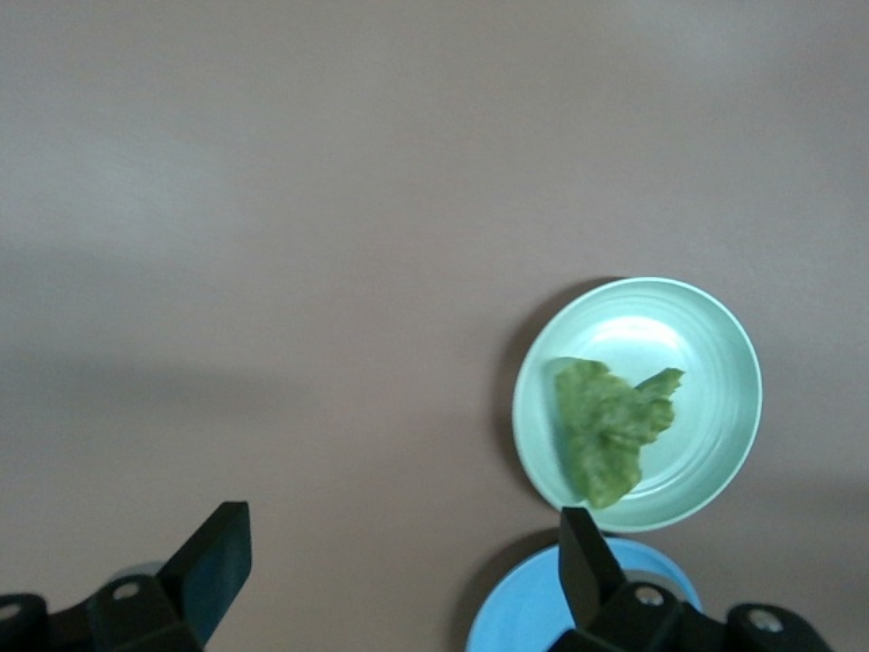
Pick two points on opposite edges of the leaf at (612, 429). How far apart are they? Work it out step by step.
Physical span ≈ 9.7 cm
Edges: (605, 506), (618, 378)
Apparent span = √((618 - 605)² + (506 - 378)²) = 129 px
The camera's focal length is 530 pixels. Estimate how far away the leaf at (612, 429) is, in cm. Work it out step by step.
Distance from the camera = focal length × physical span / apparent span = 530 × 9.7 / 129 = 39.9 cm
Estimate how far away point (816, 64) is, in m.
0.410
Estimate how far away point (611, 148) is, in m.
0.400
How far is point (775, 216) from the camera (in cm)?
42.0
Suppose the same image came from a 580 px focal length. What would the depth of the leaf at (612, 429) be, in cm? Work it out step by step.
Distance from the camera = focal length × physical span / apparent span = 580 × 9.7 / 129 = 43.6 cm
